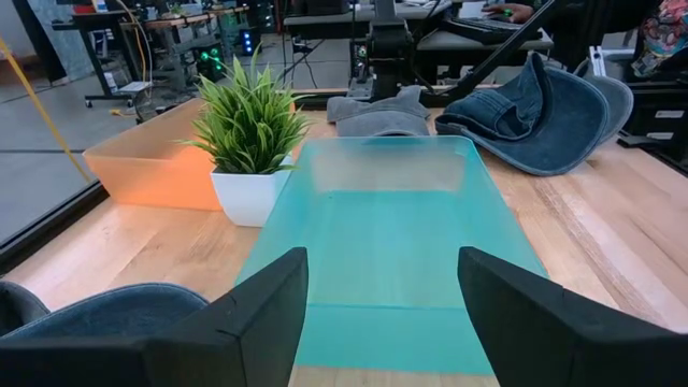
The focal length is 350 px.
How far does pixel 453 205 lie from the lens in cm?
39.0

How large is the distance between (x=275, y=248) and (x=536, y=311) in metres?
0.234

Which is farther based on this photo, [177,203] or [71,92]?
[71,92]

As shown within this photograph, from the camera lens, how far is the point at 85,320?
7.45 inches

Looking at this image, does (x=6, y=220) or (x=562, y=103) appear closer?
(x=562, y=103)

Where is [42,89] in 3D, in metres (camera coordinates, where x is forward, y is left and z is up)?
(4.756, 4.205, 1.480)

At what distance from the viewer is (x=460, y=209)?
0.384 m

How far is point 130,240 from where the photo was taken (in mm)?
367

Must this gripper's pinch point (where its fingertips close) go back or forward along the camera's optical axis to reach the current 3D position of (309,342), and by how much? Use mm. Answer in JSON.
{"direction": "forward", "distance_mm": 118}

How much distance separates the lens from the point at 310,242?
1.149 ft

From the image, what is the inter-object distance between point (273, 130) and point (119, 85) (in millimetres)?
5036

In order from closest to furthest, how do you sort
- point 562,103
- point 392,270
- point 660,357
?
1. point 660,357
2. point 392,270
3. point 562,103

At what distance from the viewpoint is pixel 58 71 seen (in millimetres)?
4593

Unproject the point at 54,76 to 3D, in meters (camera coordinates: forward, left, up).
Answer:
(4.631, 3.936, 1.615)

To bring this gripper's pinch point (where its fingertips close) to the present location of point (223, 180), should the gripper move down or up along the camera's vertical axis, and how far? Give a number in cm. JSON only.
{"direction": "up", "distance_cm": 3.5}

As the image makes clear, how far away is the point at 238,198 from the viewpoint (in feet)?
1.152

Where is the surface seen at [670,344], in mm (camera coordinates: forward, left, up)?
(43, -40, -18)

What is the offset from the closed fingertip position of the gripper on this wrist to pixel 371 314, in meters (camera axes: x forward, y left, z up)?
(0.093, -0.004, -0.049)

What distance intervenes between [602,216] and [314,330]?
1.062ft

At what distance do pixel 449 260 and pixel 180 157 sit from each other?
438mm

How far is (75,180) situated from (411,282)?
293.6 centimetres

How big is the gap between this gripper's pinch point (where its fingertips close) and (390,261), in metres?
0.216

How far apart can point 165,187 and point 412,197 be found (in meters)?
0.287

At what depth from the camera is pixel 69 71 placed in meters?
4.580

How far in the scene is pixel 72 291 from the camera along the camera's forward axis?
0.304m

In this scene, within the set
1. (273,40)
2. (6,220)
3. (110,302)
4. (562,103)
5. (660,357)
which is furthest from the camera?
(273,40)

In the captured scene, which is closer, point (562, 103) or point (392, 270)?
point (392, 270)
